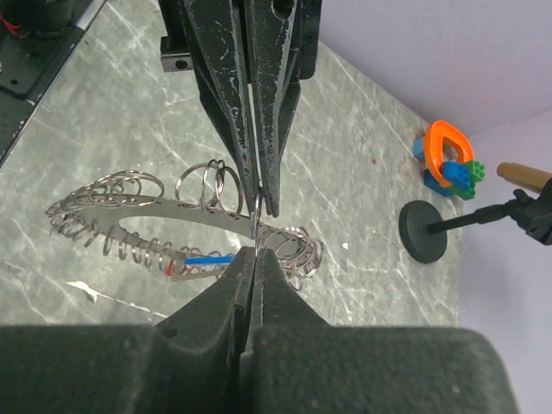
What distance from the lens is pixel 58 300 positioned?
39.6 centimetres

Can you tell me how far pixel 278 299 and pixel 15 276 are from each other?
38.1cm

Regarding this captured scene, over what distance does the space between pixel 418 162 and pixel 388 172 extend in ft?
0.30

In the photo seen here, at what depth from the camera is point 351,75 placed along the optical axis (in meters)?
0.73

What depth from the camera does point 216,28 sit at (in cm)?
15.1

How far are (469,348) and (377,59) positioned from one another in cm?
80.3

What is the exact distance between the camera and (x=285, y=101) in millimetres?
200

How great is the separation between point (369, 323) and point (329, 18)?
51.1 centimetres

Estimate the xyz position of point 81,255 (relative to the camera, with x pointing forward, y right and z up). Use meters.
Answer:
(0.418, -0.200, -0.050)

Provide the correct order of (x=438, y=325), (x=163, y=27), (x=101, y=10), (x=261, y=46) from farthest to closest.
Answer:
(x=438, y=325), (x=163, y=27), (x=101, y=10), (x=261, y=46)

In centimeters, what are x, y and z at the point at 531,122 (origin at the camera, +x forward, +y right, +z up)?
(78.6, 49.1, 16.3)

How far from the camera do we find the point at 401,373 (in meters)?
0.03

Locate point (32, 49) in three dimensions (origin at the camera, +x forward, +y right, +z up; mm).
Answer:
(432, -260, 168)

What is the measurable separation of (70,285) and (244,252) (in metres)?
0.34

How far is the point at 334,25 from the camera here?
0.72 m

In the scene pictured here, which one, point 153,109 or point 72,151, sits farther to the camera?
point 153,109

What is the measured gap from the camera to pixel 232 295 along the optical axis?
97 mm

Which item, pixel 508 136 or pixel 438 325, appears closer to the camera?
pixel 438 325

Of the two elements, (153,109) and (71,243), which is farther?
(153,109)

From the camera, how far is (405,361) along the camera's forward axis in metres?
0.03

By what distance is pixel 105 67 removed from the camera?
1.590 ft

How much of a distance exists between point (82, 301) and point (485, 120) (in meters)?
0.80

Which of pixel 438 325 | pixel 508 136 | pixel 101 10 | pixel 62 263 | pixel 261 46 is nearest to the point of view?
pixel 261 46
